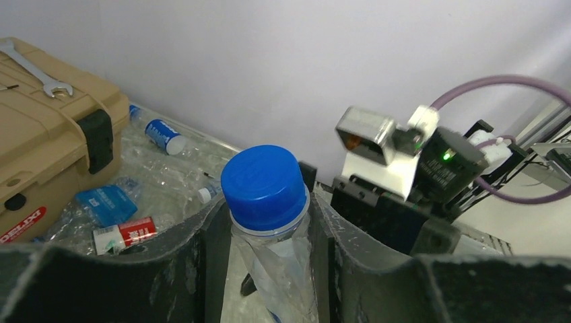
Q: Set the gripper width for the cap seen at (264,190): how wide is it in centimeters? Answer in JSON.
A: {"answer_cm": 3.0}
